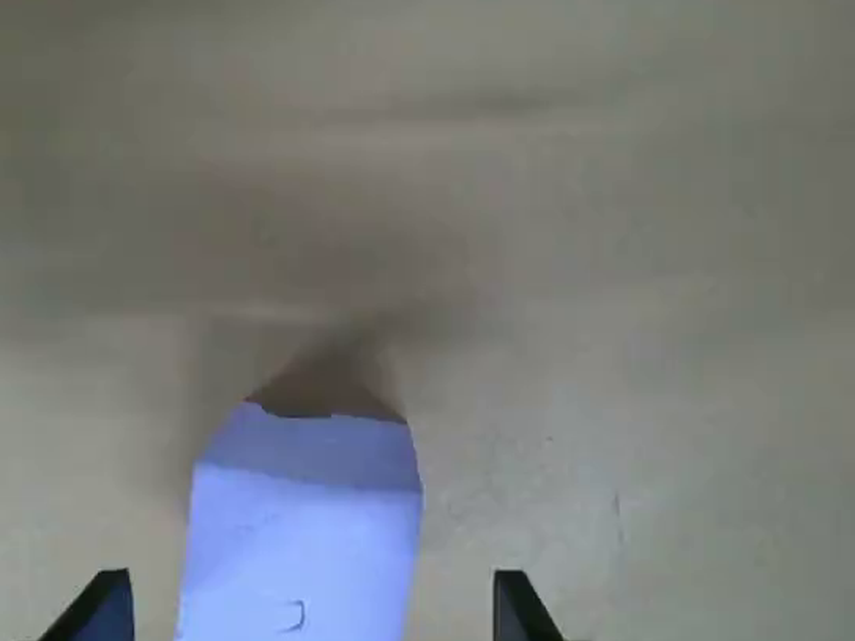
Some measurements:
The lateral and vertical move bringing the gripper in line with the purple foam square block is 0.00 m left and 0.02 m up.
